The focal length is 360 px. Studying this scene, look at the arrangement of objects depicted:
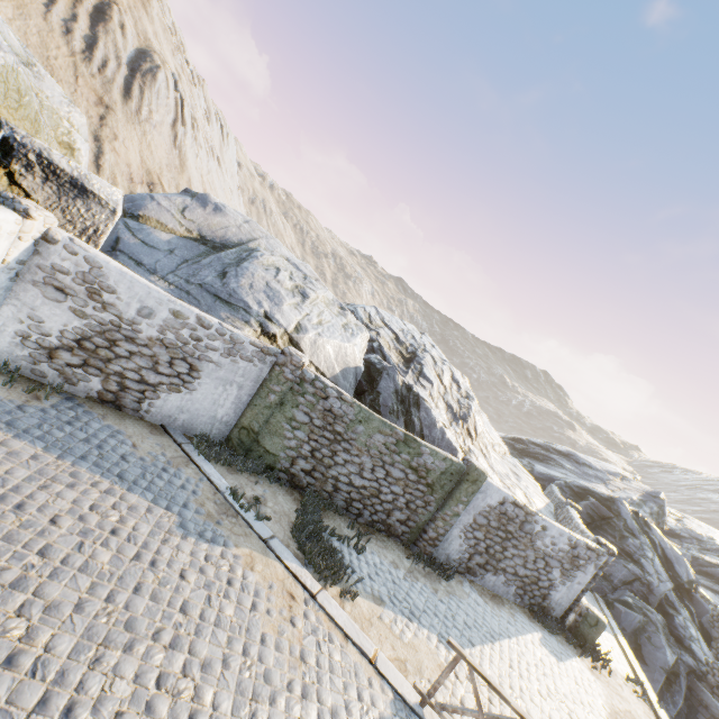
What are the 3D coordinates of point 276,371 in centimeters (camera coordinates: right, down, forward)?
(-213, 30, 927)

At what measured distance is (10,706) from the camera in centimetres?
340

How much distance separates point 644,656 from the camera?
15883 mm

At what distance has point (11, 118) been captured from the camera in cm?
832

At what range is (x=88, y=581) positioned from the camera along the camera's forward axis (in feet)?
15.6

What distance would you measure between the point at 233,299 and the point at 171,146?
2767 centimetres

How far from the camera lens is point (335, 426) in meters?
9.80

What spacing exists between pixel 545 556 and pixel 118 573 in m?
11.9

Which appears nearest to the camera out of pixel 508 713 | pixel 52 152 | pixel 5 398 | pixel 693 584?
pixel 5 398

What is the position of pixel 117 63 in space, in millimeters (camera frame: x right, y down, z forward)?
(-17646, -21577, 26203)

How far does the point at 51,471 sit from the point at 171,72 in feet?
132

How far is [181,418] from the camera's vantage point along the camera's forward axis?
898 centimetres

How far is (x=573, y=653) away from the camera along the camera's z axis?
11.1 meters

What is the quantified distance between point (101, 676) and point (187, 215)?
12648 mm

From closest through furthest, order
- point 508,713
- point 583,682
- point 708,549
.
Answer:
point 508,713 < point 583,682 < point 708,549

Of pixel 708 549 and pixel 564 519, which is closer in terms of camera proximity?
pixel 564 519

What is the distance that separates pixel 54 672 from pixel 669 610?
24.1 metres

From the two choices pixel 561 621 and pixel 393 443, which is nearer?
pixel 393 443

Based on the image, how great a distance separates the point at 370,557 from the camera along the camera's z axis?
916 centimetres

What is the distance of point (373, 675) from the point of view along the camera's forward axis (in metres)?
6.09

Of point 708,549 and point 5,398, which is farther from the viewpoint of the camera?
point 708,549

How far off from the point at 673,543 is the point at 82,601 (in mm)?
33770

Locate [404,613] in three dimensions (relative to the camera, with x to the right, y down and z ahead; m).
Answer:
(1.01, 5.66, 7.99)
